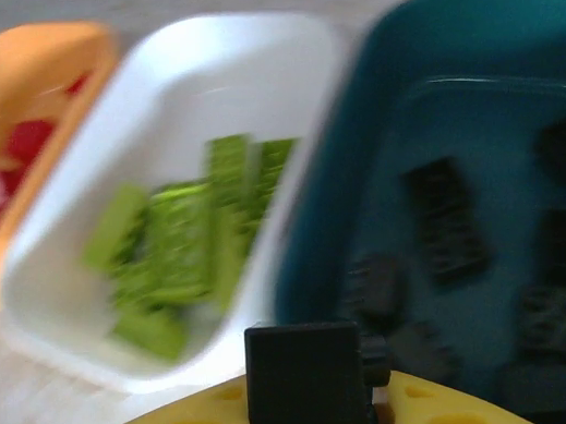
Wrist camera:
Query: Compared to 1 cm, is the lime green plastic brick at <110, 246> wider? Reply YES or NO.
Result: YES.
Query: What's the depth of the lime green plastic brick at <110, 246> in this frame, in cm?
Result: It's 27.6 cm away.
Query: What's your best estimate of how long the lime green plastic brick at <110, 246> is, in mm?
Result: close to 60 mm
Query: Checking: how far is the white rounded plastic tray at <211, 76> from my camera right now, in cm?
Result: 34.2 cm, roughly.
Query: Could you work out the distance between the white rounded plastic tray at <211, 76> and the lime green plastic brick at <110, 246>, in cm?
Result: approx 15.8 cm
